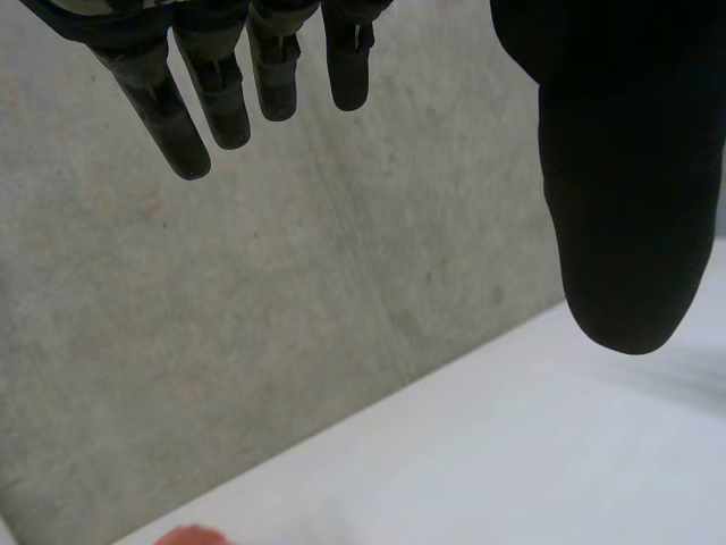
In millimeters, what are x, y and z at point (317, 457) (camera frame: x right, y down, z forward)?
(-66, 254, 625)

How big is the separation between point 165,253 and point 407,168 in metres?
0.39

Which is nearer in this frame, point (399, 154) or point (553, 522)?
point (553, 522)

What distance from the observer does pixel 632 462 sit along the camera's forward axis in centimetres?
41.7

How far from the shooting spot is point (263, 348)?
2.176ft

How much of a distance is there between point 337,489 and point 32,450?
40.4 centimetres

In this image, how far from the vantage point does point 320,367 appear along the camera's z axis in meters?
0.69

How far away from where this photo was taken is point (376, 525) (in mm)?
454

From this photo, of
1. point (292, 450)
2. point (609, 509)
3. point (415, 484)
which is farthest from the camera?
point (292, 450)

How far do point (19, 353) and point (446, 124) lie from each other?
0.70 meters

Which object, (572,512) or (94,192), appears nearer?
(572,512)

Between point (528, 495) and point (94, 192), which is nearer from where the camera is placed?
point (528, 495)

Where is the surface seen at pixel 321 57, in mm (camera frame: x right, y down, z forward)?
(-64, -331, 669)

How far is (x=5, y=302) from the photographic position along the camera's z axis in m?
0.56

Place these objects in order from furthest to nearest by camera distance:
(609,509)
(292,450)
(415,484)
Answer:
1. (292,450)
2. (415,484)
3. (609,509)

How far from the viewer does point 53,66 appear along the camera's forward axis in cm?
55.7

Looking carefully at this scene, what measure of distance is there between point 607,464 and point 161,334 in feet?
1.84

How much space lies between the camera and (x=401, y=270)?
2.387 ft

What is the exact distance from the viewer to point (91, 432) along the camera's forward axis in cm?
59.6

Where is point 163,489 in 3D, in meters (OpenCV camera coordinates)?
(-0.284, 0.304, 0.628)

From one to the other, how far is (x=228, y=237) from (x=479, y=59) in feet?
1.69

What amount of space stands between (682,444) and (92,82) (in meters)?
0.79

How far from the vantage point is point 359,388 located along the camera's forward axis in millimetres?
713
